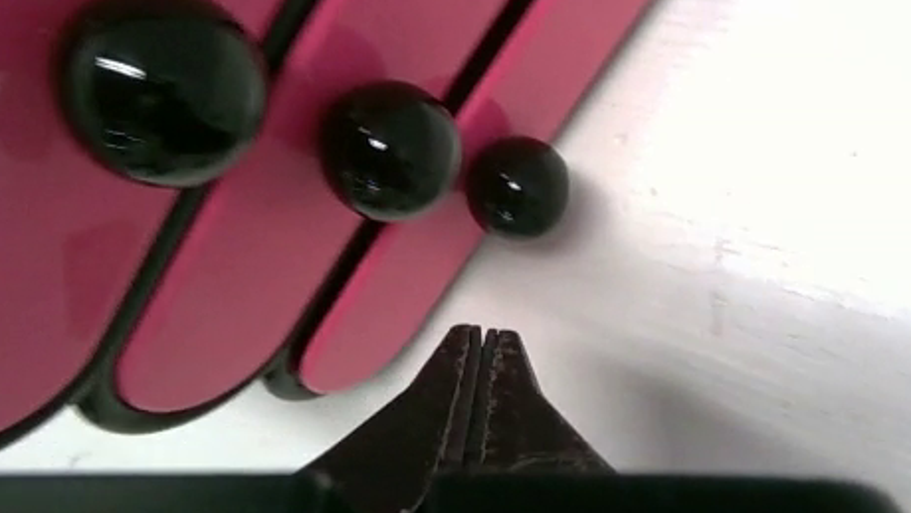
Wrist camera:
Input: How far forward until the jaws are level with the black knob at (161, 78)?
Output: 0.008 m
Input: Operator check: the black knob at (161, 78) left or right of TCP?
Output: left
